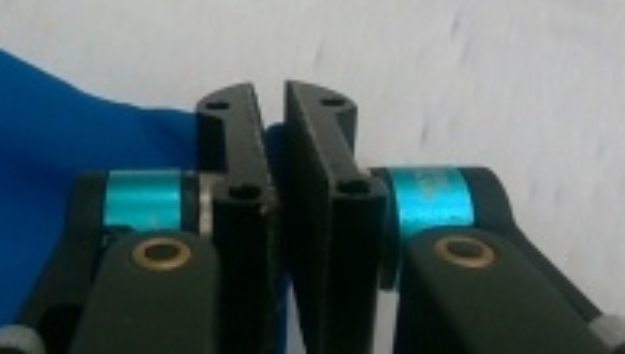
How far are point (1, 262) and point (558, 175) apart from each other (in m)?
0.10

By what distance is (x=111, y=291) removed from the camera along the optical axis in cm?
6.4

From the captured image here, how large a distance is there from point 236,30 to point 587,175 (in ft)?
0.24

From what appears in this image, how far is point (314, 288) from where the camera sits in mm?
90

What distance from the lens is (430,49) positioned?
14.7 centimetres

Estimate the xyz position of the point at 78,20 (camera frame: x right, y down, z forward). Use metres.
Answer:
(-0.054, -0.037, 0.156)

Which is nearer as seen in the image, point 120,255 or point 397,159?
point 120,255

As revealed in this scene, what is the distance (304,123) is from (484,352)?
4.5 cm

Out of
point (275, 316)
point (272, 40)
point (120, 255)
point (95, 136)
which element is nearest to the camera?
point (120, 255)

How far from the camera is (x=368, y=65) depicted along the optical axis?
0.480 ft

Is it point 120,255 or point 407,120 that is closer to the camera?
point 120,255

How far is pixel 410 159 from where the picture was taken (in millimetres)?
135

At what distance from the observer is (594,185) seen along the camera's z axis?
5.18 inches

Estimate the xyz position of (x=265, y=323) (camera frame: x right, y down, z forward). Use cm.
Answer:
(-0.6, 1.8, 8.7)

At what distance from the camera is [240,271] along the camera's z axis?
0.08m

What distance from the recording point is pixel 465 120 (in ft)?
0.46

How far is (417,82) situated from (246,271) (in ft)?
0.24

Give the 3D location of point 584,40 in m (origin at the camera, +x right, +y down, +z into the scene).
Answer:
(0.053, -0.027, 0.146)

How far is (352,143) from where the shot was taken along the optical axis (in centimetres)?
10.6

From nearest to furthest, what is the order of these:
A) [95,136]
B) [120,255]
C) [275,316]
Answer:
[120,255], [275,316], [95,136]

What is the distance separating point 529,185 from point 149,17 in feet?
0.29

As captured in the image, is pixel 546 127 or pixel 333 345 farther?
pixel 546 127
